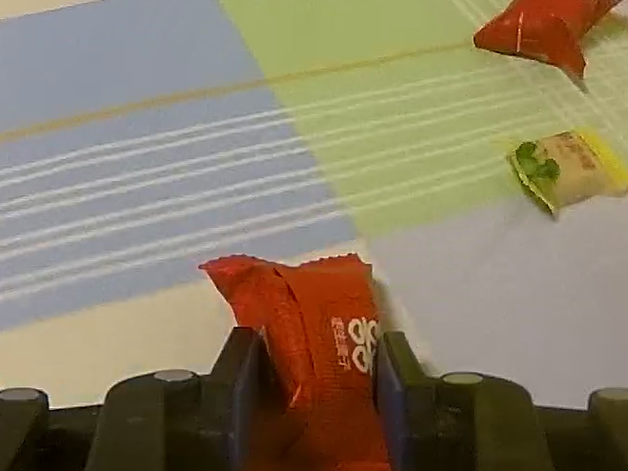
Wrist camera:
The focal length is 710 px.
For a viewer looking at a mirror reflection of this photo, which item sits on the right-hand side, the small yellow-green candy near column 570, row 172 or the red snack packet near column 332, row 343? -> The red snack packet
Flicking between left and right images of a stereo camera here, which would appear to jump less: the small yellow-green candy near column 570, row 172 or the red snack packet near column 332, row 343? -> The small yellow-green candy
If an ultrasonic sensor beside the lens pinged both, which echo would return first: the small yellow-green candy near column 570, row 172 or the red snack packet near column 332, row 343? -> The red snack packet
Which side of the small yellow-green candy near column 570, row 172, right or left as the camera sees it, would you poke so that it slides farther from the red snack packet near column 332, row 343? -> Left
